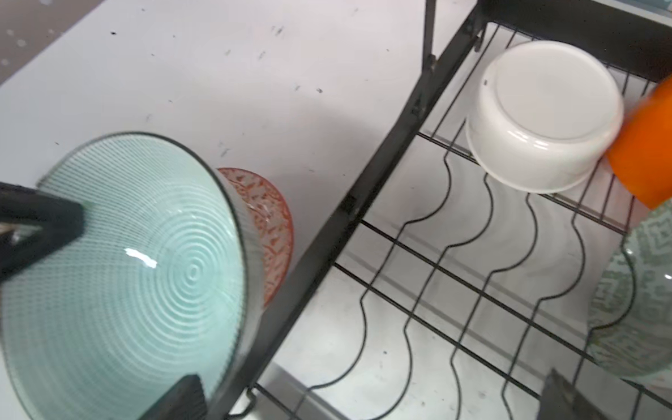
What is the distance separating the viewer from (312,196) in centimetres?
34.2

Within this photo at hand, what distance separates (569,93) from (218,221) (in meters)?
0.247

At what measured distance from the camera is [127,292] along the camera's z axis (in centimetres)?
19.7

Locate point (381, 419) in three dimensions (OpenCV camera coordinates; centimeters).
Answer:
(3.2, 12.8, 26.3)

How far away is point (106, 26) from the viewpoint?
47.3 centimetres

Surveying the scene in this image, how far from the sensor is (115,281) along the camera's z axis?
0.641 ft

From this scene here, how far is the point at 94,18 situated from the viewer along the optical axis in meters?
0.481

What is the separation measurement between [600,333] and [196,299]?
0.252 meters

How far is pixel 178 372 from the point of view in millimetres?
182

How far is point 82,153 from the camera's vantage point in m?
0.167

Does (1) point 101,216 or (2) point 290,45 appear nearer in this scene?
(1) point 101,216

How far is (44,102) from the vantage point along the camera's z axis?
0.436m

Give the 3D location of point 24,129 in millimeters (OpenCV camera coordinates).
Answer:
(-322, -82, 425)

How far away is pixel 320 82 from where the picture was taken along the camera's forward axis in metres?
0.392

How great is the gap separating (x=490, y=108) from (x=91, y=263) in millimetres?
251

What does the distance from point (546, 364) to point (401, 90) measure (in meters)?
0.253

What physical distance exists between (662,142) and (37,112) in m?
0.575

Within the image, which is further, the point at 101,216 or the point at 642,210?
the point at 642,210

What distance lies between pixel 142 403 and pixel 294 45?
34.8cm

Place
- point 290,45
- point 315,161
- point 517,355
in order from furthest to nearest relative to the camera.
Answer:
point 290,45 → point 315,161 → point 517,355

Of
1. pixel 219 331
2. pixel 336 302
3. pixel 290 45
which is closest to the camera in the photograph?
pixel 219 331

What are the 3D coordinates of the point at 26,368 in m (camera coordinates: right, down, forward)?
(-0.122, 0.058, 0.171)
